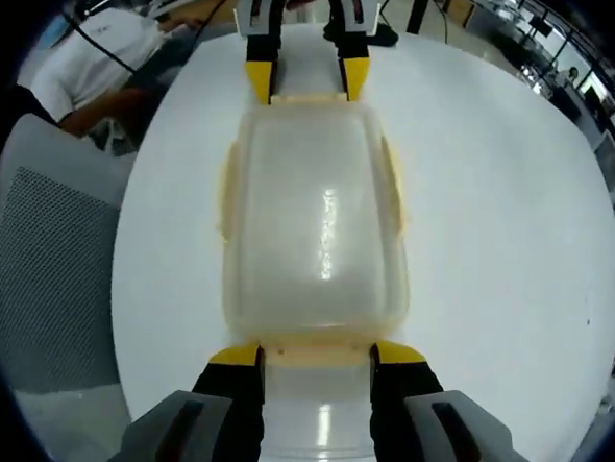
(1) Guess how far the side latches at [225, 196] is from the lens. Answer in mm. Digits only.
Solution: 150
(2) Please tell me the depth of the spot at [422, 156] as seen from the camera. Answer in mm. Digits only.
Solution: 155
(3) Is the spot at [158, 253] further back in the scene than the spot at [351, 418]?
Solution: yes
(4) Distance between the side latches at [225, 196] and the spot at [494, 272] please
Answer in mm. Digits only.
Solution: 216
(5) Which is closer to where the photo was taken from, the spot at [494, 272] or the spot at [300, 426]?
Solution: spot at [300, 426]
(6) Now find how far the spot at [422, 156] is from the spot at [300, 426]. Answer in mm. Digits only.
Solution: 222
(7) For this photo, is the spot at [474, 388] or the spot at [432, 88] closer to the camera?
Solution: spot at [474, 388]
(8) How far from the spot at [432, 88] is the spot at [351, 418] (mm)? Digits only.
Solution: 321
